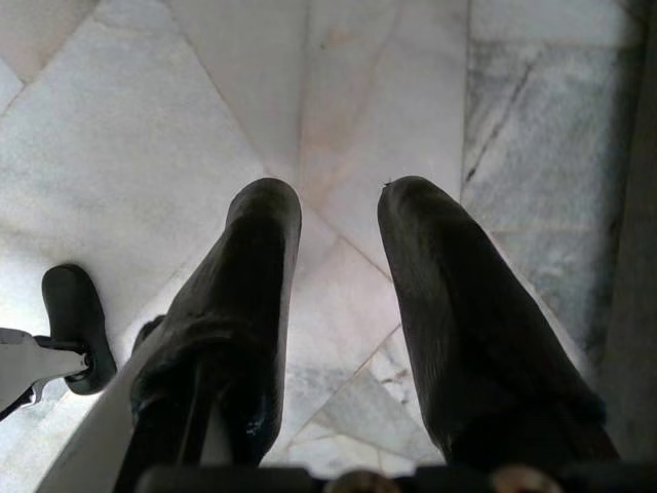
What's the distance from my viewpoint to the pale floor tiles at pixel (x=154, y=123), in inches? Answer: 23.5 inches
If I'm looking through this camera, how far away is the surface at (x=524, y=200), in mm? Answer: 660 millimeters
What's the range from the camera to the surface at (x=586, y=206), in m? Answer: 0.669 meters
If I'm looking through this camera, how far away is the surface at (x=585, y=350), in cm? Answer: 69.9 centimeters
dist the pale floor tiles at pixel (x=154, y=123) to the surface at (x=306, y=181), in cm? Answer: 23.6 centimeters
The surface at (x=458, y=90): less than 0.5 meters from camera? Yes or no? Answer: no
